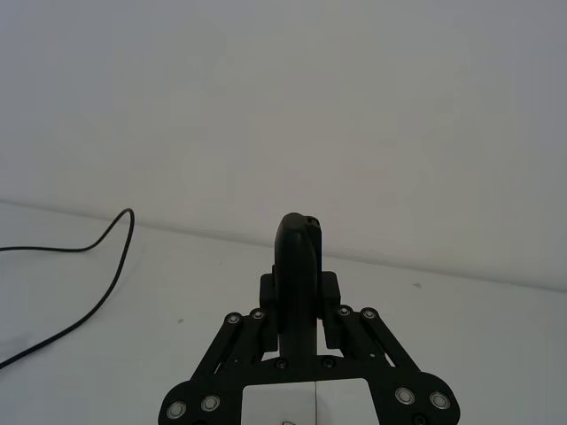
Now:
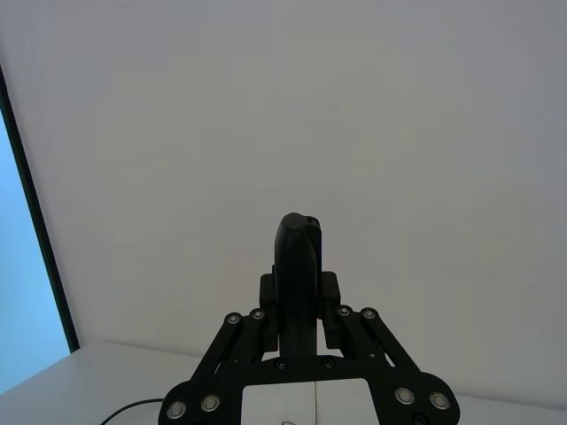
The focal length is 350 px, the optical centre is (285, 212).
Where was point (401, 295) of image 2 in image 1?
[311, 159]
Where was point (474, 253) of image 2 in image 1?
[389, 121]
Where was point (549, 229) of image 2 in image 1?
[462, 103]
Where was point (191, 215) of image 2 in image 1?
[80, 41]
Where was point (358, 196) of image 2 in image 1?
[282, 39]
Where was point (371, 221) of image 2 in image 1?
[292, 73]
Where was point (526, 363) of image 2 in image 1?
[411, 232]
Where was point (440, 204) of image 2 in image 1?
[367, 62]
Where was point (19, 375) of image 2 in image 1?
out of view
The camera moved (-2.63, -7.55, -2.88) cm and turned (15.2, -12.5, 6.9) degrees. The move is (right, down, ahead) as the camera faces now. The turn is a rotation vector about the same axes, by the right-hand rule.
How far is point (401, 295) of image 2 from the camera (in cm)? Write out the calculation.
Same point in image 1: (311, 159)
Lens distortion: small
With the camera's turn undone = (311, 159) rotated by (-15.2, 12.5, -6.9) degrees = (389, 245)
Parallax in y = 245 - 295 = -50 px
Pixels from centre = 245 - 212 = 33 px
Depth = (focal length · move down - pixels from centre · move ahead) / parallax = (350 · (-7.55) - 33 · (-2.88)) / (-50) = (-2642.5 - (-95.04)) / (-50) = -2547.46 / (-50) = 50.9 cm
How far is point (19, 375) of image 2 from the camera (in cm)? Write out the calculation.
Same point in image 1: out of view, so can't triangulate
Depth ≈ 100.3 cm
